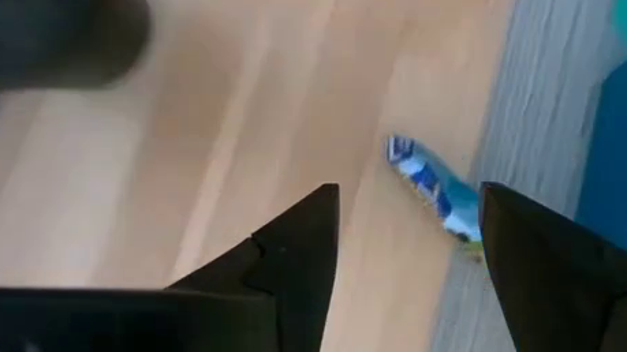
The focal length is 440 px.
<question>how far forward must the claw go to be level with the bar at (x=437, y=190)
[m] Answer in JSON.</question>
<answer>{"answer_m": 0.137}</answer>
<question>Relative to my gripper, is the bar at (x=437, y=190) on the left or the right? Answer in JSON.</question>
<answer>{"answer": "right"}</answer>
